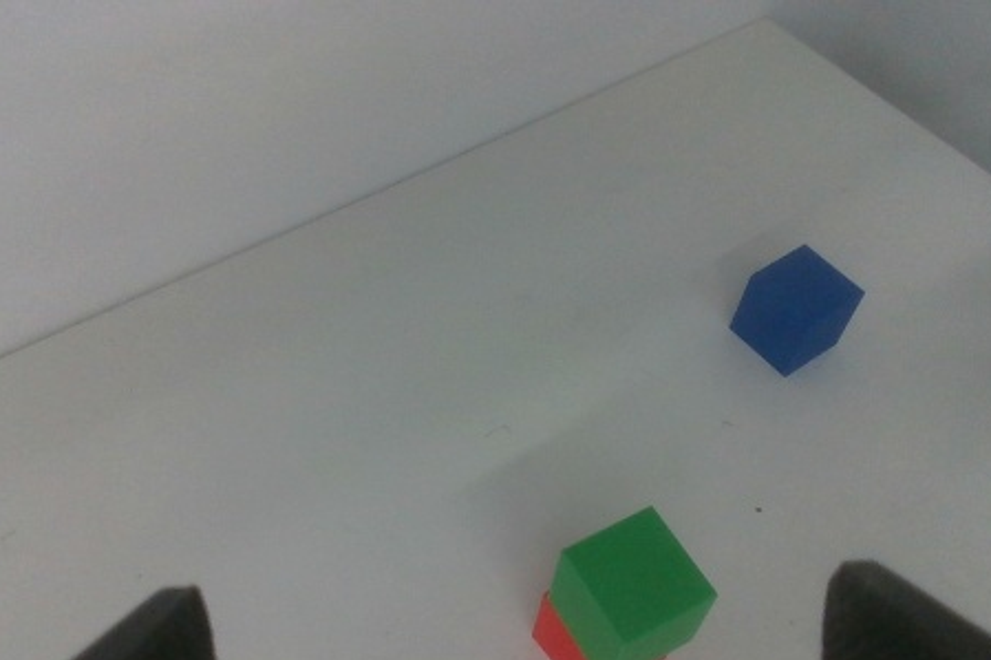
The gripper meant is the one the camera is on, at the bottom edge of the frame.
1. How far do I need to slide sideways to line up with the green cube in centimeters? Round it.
Right by 6 centimetres
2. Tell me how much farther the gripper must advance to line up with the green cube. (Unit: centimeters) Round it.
26 centimetres
